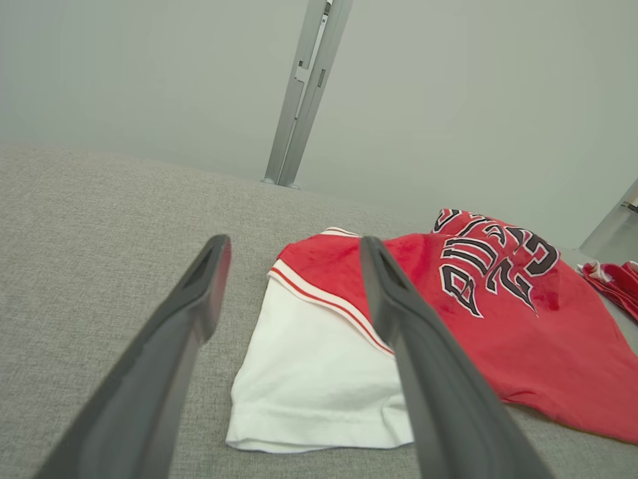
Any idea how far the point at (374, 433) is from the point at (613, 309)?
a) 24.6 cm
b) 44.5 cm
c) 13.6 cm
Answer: b
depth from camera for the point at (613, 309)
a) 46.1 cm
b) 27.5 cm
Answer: a
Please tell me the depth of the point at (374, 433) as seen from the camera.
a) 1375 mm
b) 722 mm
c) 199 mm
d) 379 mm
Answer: c
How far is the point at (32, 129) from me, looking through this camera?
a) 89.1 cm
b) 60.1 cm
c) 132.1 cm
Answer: b
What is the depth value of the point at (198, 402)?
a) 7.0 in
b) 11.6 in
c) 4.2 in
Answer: a
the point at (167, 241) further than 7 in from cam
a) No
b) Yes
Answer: b
